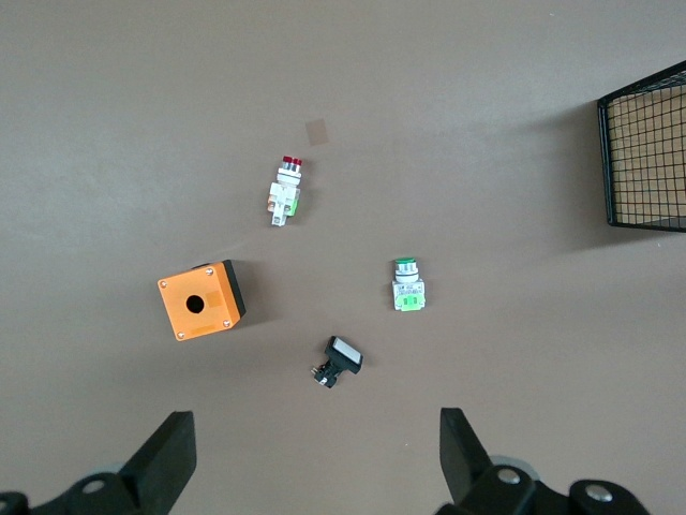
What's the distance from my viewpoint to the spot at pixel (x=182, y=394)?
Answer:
22.3 inches.
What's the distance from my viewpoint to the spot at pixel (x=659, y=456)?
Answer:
22.2 inches.
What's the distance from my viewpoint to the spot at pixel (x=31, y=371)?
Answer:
22.3 inches.
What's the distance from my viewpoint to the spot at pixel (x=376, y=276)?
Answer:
21.1 inches.
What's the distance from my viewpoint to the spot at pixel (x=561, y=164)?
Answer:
20.1 inches.
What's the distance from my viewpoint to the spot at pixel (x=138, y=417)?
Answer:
22.6 inches.
